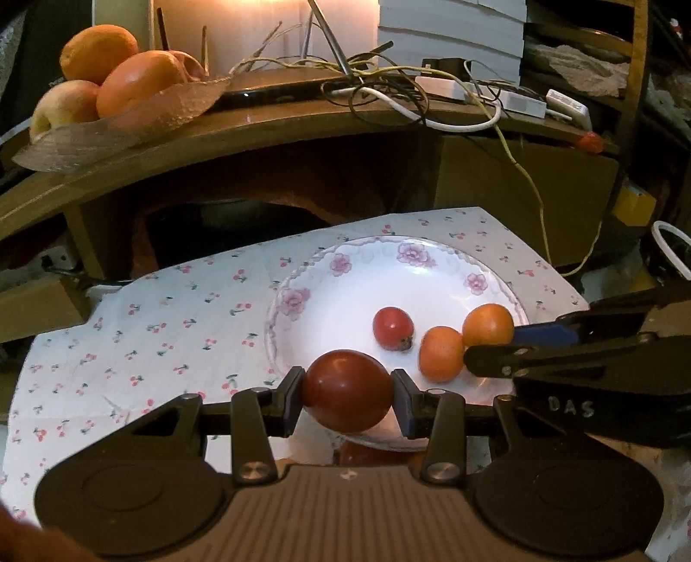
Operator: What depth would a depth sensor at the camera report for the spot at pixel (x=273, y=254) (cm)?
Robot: 31.2 centimeters
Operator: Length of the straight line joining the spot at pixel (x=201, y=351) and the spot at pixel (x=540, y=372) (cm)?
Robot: 22.4 centimeters
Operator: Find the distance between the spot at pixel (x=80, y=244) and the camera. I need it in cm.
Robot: 24.1 centimeters
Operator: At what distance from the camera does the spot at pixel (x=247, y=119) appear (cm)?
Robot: 24.7 centimeters
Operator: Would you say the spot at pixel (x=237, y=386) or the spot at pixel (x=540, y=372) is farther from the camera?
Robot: the spot at pixel (x=237, y=386)
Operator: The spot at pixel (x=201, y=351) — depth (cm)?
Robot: 22.8 centimeters
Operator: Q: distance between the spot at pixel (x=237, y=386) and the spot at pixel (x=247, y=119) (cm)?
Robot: 22.5 centimeters
